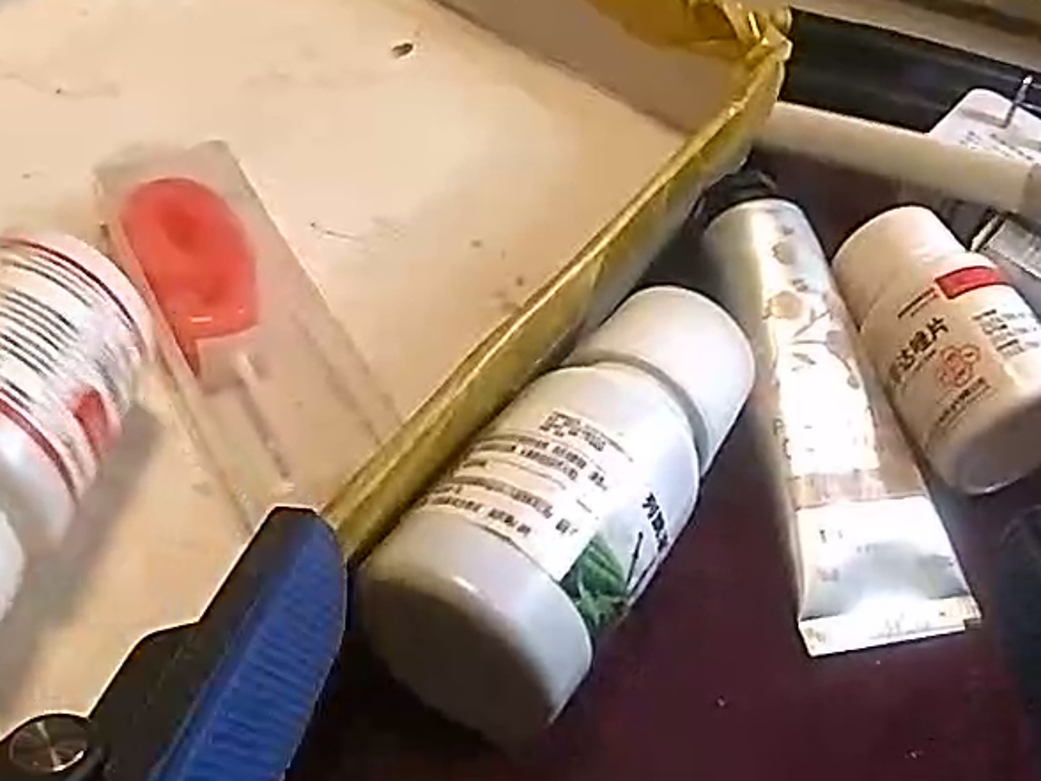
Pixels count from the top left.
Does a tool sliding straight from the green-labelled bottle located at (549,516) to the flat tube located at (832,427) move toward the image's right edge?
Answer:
Yes
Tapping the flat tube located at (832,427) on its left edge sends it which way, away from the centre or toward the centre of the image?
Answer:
Away from the centre
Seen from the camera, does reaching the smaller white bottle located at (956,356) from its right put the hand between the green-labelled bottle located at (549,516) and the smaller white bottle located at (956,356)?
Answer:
No
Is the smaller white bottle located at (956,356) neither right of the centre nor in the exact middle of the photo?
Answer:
No
